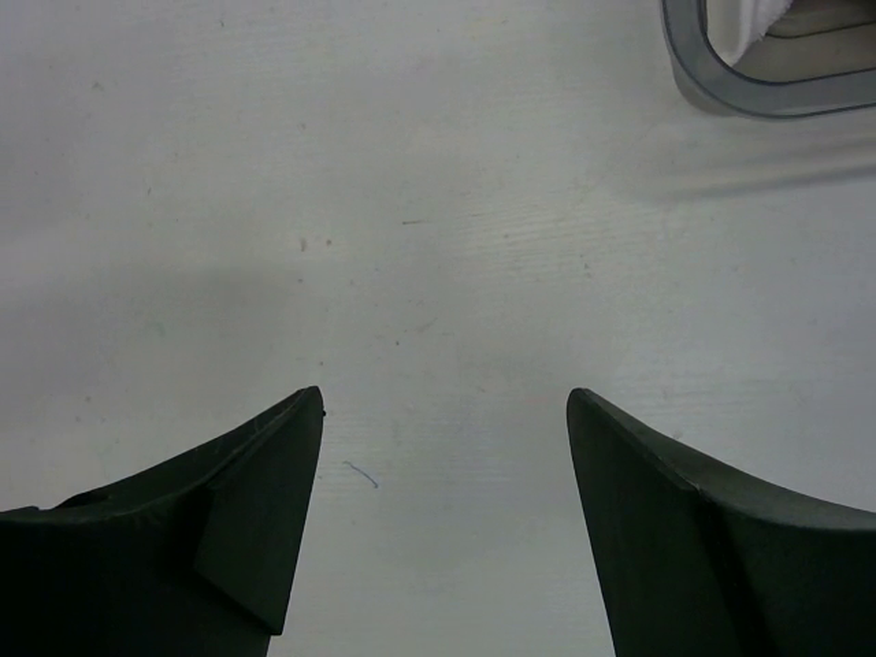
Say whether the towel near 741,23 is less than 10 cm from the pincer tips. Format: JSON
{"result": false}
